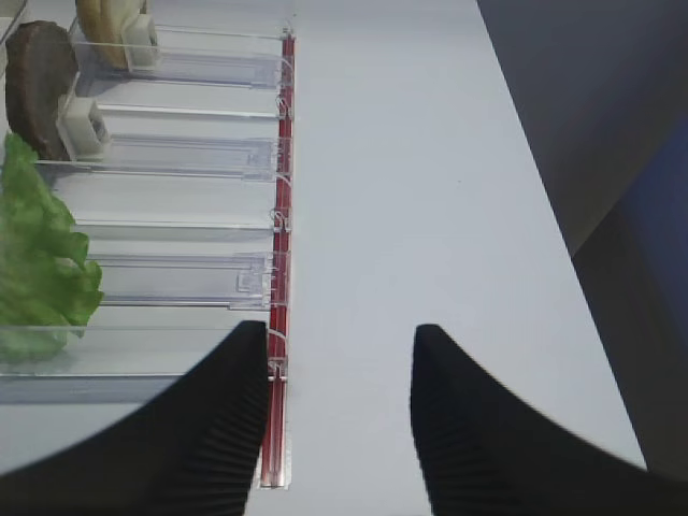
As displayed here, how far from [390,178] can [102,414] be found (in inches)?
9.66

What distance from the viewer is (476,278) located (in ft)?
1.155

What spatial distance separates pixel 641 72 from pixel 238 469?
0.787 meters

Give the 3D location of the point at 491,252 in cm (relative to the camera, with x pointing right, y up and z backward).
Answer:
(10.1, -0.7, -36.7)

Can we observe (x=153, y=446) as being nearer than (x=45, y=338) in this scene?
Yes

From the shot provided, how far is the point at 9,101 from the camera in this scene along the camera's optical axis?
29.7 centimetres

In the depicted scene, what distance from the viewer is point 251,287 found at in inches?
12.98

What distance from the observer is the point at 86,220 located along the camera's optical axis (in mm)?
347

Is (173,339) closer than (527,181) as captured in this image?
Yes

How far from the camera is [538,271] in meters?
0.361

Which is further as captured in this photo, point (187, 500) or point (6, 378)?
point (6, 378)

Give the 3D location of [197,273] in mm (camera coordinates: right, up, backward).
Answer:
(-95, -20, -332)

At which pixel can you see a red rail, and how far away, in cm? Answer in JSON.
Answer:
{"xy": [283, 215], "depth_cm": 36.7}

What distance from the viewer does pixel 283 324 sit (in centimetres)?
31.7

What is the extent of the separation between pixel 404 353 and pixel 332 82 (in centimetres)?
25.9

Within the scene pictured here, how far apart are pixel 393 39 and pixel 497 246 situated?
0.254 metres

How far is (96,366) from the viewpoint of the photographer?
291 millimetres

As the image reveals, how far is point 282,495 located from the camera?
0.262 metres
